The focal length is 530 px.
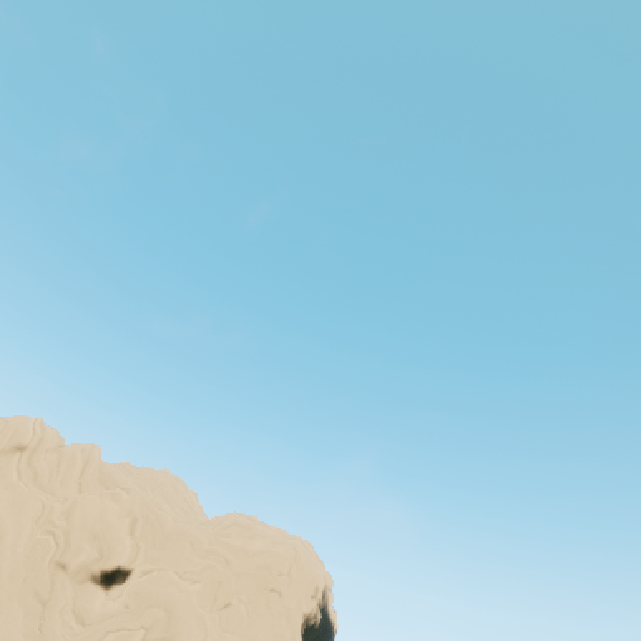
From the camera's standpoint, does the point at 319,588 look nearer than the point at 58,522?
No

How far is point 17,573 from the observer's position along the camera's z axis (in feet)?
106

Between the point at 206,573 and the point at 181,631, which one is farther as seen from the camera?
the point at 206,573

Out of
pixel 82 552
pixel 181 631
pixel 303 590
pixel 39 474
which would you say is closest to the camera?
pixel 181 631

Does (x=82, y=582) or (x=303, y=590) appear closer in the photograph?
(x=82, y=582)

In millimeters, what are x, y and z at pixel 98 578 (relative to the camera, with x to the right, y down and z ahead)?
(-14808, 17068, 34692)

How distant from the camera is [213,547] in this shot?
38.2 m

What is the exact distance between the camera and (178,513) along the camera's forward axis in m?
43.6

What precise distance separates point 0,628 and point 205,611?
1150 cm

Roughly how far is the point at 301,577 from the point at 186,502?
81.7 feet

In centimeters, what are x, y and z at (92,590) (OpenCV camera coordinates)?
(-1502, 1757, 3416)

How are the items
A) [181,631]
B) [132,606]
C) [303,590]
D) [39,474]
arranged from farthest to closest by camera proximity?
[39,474], [303,590], [132,606], [181,631]

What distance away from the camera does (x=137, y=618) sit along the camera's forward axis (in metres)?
31.4

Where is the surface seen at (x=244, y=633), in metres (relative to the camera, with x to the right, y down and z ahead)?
(-4.74, 18.97, 32.34)

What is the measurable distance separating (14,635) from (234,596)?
501 inches

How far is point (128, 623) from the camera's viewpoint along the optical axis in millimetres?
30877

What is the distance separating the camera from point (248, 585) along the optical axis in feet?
116

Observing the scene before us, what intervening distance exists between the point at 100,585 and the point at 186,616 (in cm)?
740

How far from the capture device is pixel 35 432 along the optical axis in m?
42.1

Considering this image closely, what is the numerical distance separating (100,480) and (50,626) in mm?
12256

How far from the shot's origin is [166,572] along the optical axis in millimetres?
34482

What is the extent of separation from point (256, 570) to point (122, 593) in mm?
8850

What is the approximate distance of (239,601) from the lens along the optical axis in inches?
1344
